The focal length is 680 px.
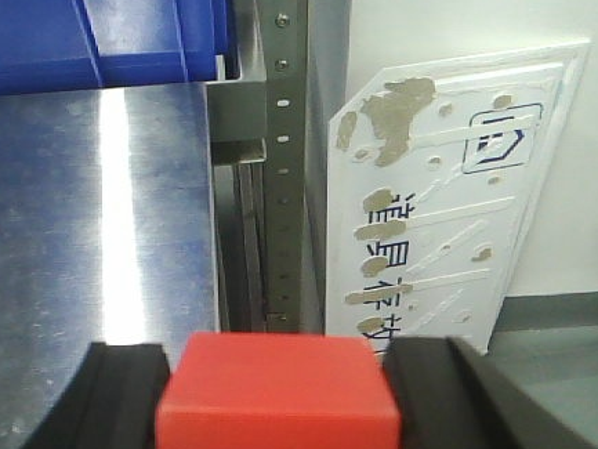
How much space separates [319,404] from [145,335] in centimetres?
28.0

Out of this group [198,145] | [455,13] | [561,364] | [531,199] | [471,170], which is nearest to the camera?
[198,145]

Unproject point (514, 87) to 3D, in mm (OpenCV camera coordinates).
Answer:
(257, -164, 827)

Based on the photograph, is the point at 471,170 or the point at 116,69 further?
the point at 471,170

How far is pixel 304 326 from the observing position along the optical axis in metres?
1.104

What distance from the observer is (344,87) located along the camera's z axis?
31.20 inches

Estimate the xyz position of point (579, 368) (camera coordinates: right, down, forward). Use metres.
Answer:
(0.491, 0.251, 1.243)

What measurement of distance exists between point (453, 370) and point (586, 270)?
1141mm

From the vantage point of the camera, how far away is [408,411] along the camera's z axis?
97 mm

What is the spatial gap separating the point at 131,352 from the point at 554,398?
122.7cm

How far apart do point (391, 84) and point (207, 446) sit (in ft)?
2.366

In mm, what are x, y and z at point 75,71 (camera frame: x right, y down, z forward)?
(-165, -114, 500)

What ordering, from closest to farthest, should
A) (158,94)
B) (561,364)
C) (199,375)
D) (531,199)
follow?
(199,375)
(158,94)
(531,199)
(561,364)

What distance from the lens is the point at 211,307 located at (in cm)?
37.2

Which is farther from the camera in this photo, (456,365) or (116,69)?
(116,69)

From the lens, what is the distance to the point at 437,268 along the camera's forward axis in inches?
40.24

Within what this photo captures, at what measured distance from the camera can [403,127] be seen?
2.707 ft

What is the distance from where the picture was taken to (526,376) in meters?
1.238

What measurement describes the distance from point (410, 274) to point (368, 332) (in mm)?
137

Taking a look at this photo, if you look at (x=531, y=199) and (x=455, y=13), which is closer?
(x=455, y=13)

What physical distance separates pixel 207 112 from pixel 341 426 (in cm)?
46.4

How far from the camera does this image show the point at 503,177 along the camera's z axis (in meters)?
0.925

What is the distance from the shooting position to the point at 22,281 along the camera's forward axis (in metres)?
0.382
